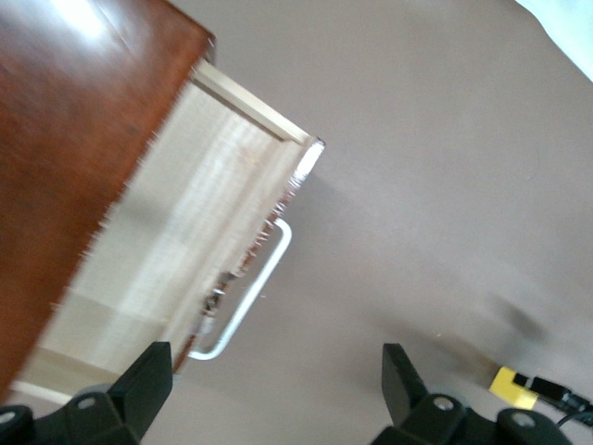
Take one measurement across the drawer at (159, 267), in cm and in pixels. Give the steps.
True span ≈ 32.1 cm
Opposite edges: (85, 387), (262, 102)
Span in pixels = sqrt((262 - 85)^2 + (387 - 102)^2) = 335 px
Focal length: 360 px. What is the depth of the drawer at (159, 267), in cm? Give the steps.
Distance = focal length * true span / span in pixels = 360 * 32.1 / 335 = 34.5 cm
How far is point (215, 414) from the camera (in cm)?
54.5
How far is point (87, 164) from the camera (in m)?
0.249
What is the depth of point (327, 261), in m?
0.537
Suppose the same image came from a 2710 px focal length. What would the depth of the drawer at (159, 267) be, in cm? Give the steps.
Distance = focal length * true span / span in pixels = 2710 * 32.1 / 335 = 259.7 cm
